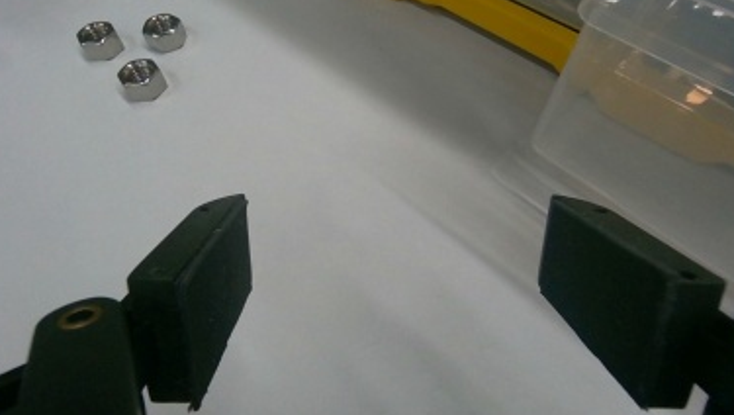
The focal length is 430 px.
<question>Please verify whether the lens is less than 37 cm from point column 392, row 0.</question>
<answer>yes</answer>
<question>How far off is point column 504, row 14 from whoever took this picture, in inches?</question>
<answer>9.0 in</answer>
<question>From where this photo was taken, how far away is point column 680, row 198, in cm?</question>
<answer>19.5 cm</answer>
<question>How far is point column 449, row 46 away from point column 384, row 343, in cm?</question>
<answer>17.6 cm</answer>
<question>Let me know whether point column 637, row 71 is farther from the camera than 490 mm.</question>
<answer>no</answer>
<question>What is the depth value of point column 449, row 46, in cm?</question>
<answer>25.0 cm</answer>
